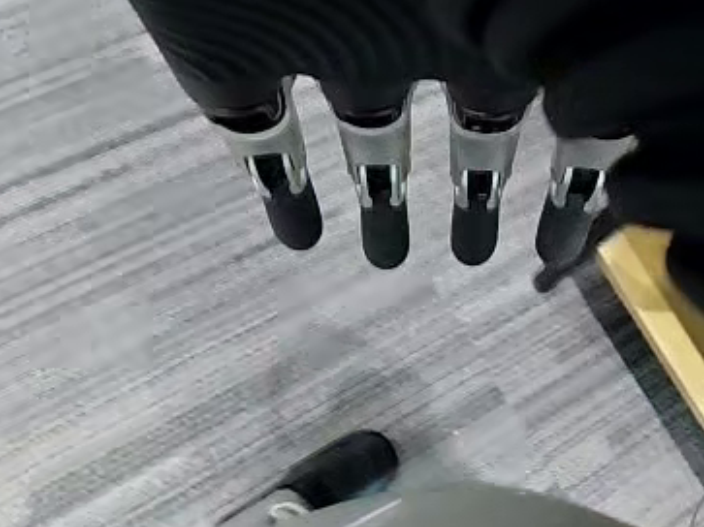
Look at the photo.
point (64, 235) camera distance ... 0.584 metres
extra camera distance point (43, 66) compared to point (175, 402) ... 0.099 metres
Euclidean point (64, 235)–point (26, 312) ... 0.076 metres
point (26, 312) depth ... 0.559 metres
